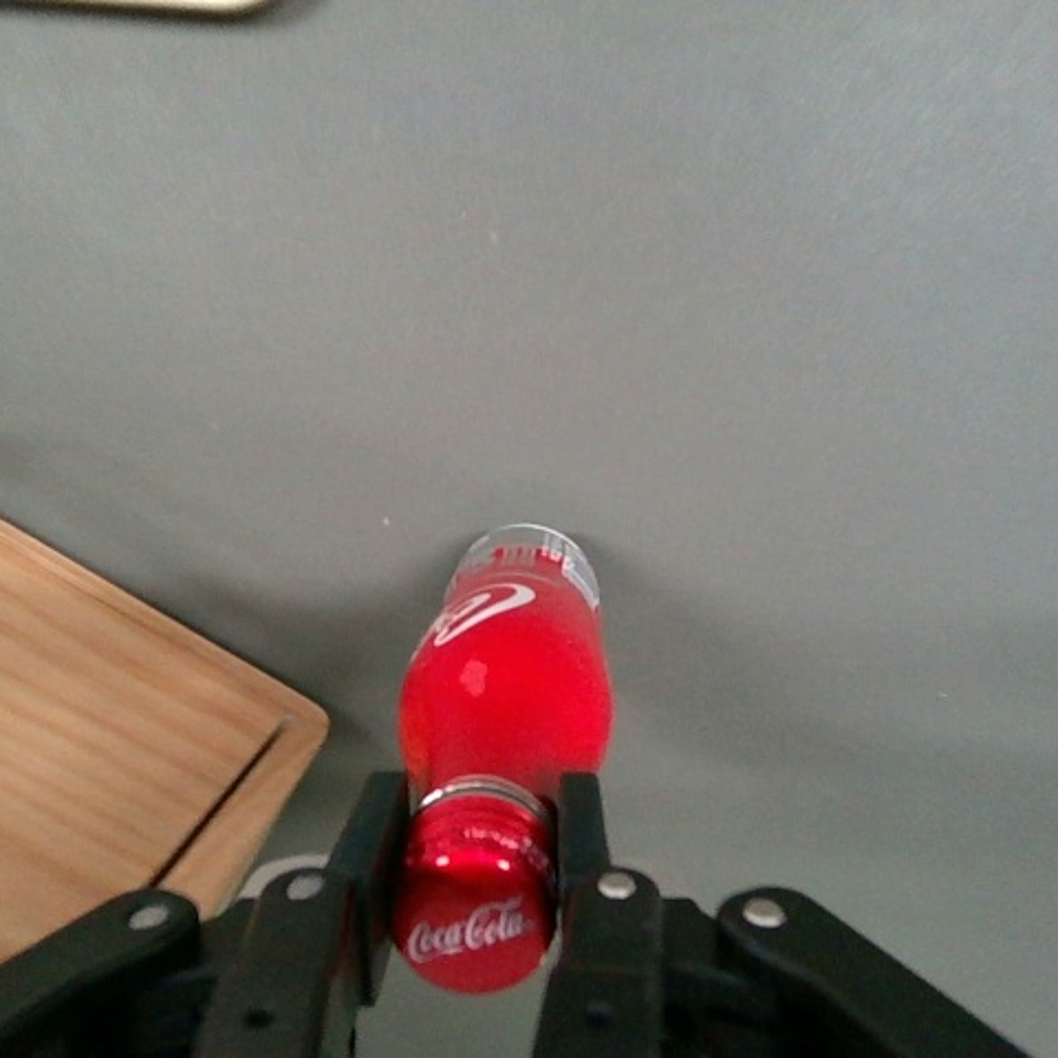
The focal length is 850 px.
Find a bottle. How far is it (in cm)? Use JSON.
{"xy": [505, 693], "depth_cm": 18.3}
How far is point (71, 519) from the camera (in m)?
0.34
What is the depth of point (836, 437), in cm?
31.3
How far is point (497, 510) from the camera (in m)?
0.33
